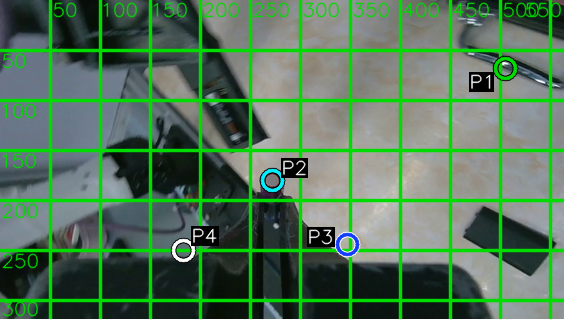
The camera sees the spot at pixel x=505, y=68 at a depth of 267 mm.
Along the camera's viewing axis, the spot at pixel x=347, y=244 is 382 mm out.
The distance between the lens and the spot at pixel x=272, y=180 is 123 mm.
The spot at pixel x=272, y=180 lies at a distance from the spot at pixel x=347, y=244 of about 293 mm.
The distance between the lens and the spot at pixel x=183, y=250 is 590 mm.
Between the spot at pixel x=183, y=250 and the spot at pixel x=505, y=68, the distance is 590 mm.
